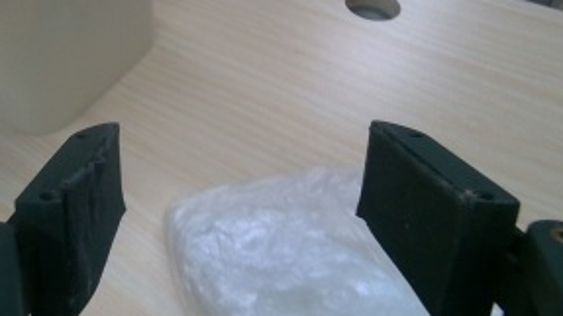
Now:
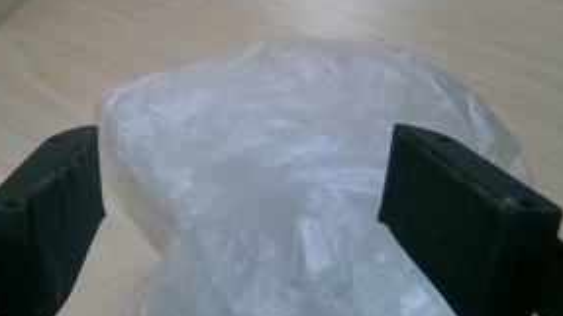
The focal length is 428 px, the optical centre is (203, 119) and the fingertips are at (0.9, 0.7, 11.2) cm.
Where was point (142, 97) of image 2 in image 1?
[209, 212]
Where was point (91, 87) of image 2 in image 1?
[159, 190]
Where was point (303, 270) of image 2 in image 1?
out of view
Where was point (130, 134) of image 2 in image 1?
[197, 251]
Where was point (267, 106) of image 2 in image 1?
[329, 237]
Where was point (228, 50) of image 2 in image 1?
[288, 159]
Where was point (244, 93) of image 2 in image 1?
[306, 218]
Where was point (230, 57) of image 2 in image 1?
[294, 180]
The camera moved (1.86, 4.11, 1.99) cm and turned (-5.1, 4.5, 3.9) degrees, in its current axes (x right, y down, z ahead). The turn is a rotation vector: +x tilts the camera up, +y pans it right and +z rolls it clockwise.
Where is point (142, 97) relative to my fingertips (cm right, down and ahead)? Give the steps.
In image 1: (209, 212)
Lens distortion: small
Without the rotation = (209, 212) rotated by (5.1, -4.5, -3.9) degrees = (180, 173)
Shift in y = 173 − 97 = 76 px
Pixels from centre = 173 − 119 = 54 px
Depth = (focal length × move down − pixels from centre × move ahead) ÷ shift = (428 × 4.11 − 54 × 1.99) ÷ 76 = (1759.08 − 107.46) ÷ 76 = 1651.62 ÷ 76 = 21.7 cm
Right of the camera = (x − centre x) × depth ÷ focal length = (142 − 203) × 21.7 ÷ 428 = -3.1 cm
Down from the camera = (y − centre y) × depth ÷ focal length = (97 − 119) × 21.7 ÷ 428 = -1.1 cm
Offset = (right, down, depth) − fingertips = (-3.1, -1.1, 21.7) − (0.9, 0.7, 11.2) = (-4.0, -1.8, 10.5) cm
Between the fingers? no
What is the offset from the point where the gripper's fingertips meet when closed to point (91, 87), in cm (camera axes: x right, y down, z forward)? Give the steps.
In image 1: (159, 190)
Lens distortion: small
Without the rotation = (159, 190) rotated by (5.1, -4.5, -3.9) degrees = (129, 156)
Shift in y = 156 − 87 = 69 px
Pixels from centre = 156 − 119 = 37 px
Depth = (focal length × move down − pixels from centre × move ahead) ÷ shift = (428 × 4.11 − 37 × 1.99) ÷ 69 = (1759.08 − 73.63) ÷ 69 = 1685.45 ÷ 69 = 24.4 cm
Right of the camera = (x − centre x) × depth ÷ focal length = (91 − 203) × 24.4 ÷ 428 = -6.4 cm
Down from the camera = (y − centre y) × depth ÷ focal length = (87 − 119) × 24.4 ÷ 428 = -1.8 cm
Offset = (right, down, depth) − fingertips = (-6.4, -1.8, 24.4) − (0.9, 0.7, 11.2) = (-7.3, -2.5, 13.2) cm
Between the fingers? no
